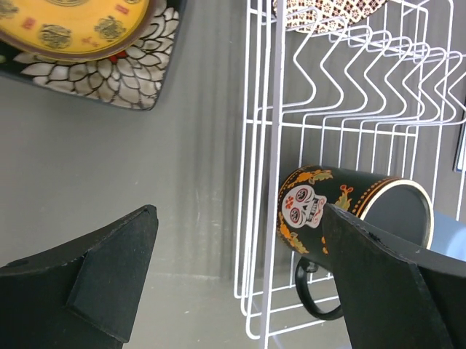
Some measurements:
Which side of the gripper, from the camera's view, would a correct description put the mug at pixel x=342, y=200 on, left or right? right
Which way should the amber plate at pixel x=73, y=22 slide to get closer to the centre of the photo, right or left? right
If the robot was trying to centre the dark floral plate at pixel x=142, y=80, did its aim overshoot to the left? no
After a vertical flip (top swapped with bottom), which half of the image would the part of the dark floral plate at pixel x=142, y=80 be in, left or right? left
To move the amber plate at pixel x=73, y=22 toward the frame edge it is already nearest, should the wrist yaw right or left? right
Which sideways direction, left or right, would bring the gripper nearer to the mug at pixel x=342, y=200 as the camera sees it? right
